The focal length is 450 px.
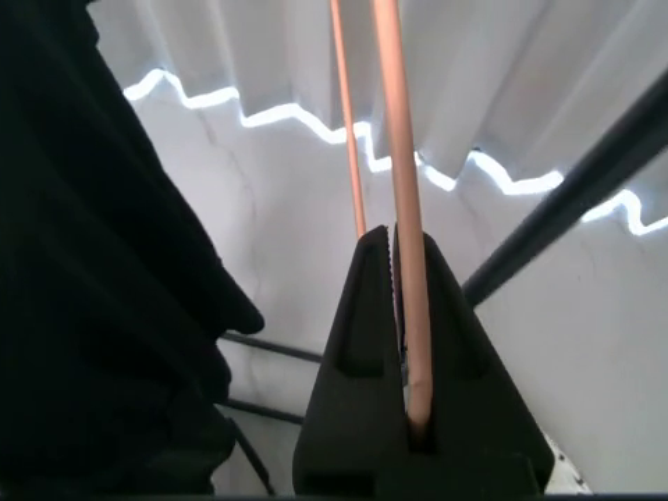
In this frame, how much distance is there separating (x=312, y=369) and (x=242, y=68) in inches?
29.69

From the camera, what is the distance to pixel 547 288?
1168 millimetres

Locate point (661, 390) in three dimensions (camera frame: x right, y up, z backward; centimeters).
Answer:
(84.2, -36.0, -110.5)

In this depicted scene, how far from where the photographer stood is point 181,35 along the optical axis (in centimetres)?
103.5

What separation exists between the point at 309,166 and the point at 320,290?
34.1 centimetres

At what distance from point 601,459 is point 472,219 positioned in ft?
2.187

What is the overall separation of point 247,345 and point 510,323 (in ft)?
2.185

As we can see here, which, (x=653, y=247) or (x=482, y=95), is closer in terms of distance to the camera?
(x=482, y=95)

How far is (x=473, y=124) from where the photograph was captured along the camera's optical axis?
0.974m

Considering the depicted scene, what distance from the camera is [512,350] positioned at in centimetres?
112.0

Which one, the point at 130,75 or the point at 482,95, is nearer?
the point at 482,95

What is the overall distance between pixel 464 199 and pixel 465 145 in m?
0.179

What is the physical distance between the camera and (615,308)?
1160 millimetres

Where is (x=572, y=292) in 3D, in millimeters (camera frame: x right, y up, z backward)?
(637, -113, -1168)

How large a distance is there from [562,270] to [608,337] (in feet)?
0.678

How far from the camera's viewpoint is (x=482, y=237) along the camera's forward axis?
1.174 m

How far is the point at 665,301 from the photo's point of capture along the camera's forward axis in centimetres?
117.0

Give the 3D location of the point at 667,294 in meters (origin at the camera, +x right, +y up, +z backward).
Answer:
(0.909, -0.120, -1.173)

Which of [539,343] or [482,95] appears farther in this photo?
[539,343]

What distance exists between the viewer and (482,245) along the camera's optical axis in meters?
1.178

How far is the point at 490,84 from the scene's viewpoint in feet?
2.811
